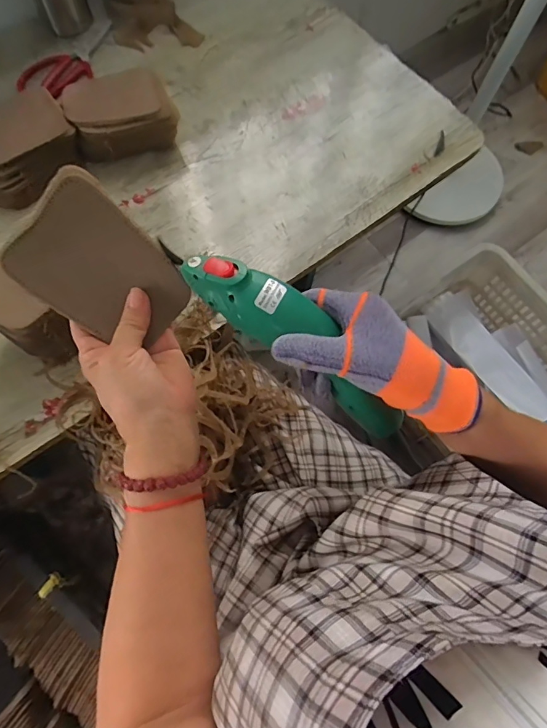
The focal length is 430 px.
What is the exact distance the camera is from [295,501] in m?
0.429

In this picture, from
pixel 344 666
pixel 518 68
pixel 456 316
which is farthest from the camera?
pixel 518 68

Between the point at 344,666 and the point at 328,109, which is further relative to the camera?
the point at 328,109

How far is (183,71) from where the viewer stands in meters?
0.662

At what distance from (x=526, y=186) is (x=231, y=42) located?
3.210 feet

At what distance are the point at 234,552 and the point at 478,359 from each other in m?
0.632

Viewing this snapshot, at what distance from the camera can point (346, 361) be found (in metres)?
0.295

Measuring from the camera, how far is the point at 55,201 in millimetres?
292

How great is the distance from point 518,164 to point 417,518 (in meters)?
1.376

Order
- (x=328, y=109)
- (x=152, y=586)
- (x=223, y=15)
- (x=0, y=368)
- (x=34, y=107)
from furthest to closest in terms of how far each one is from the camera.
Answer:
(x=223, y=15) > (x=328, y=109) > (x=34, y=107) > (x=0, y=368) > (x=152, y=586)

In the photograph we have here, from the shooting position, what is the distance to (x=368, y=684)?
15.8cm

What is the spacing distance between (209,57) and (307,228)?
0.348 metres

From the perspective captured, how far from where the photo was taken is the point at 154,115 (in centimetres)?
56.0

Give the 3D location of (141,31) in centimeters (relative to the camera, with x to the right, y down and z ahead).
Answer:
(-21.0, -53.0, 69.1)

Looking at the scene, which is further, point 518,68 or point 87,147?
point 518,68

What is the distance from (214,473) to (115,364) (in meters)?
0.167

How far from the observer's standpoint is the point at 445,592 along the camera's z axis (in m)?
0.228

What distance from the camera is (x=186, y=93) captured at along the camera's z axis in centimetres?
64.8

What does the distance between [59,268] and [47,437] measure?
223 mm

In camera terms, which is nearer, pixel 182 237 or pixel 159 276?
pixel 159 276

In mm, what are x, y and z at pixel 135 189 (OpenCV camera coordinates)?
(-185, -235, 583)

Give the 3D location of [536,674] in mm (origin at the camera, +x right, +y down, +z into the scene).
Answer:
(107, 127, 178)

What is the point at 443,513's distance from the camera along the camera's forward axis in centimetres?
26.3
